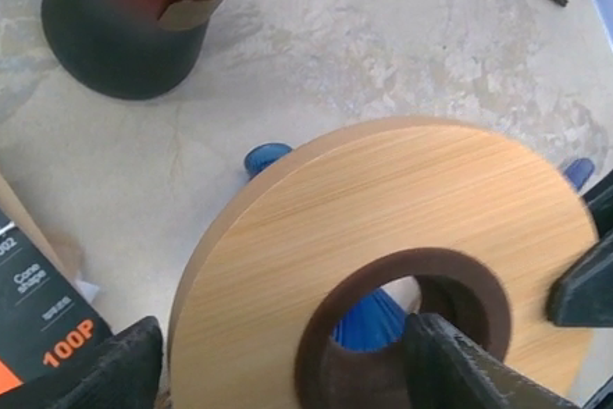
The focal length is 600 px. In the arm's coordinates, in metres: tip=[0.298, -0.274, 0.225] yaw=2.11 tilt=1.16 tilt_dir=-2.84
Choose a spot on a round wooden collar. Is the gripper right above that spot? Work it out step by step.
Round wooden collar: at (420, 198)
Spot straight below the gripper: (292, 323)
Error right in the image ≈ 0.015 m
Error up in the image ≈ 0.026 m
Image right, in the arm's axes = (cos(yaw), sin(yaw)) = (cos(2.11), sin(2.11)) = (-0.513, 0.858)
Image up, in the arm's axes = (-sin(yaw), cos(yaw)) = (-0.858, -0.513)
Move = error right × image right + error up × image up = 0.015 × (-0.513, 0.858) + 0.026 × (-0.858, -0.513) = (-0.030, 0.000) m
New position = tip + move = (0.298, -0.274) + (-0.030, 0.000) = (0.268, -0.274) m
Length of the move = √((-0.030)² + 0.000²) = 0.030 m
Lined up (within 0.02 m)? 0.030 ≥ 0.02, so no
